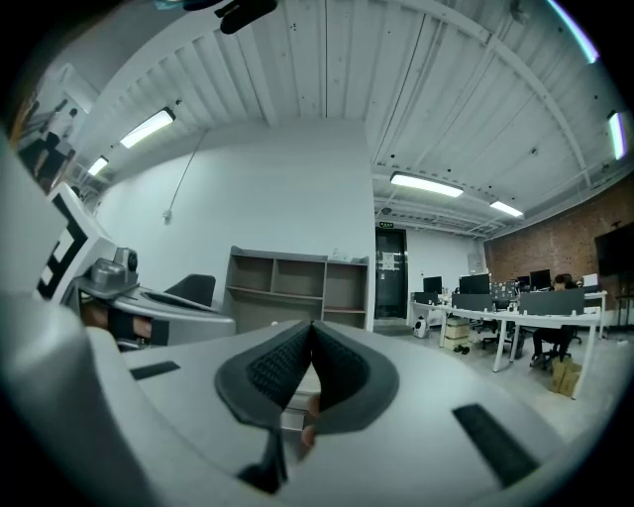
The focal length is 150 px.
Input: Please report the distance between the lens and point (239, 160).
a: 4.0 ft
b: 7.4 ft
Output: a: 4.0 ft
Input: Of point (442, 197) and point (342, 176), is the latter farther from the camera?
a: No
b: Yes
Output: a: No
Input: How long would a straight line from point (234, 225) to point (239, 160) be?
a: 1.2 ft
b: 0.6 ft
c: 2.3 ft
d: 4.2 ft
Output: c: 2.3 ft
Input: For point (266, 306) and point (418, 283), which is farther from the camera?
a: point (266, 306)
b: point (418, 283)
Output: b: point (418, 283)
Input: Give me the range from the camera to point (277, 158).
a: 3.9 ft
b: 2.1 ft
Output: a: 3.9 ft
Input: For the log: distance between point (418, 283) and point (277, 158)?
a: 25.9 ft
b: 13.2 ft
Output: b: 13.2 ft
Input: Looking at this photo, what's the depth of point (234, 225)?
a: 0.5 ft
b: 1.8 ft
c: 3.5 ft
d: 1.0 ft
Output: c: 3.5 ft
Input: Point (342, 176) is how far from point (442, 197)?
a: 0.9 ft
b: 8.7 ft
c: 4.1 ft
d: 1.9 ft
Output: b: 8.7 ft
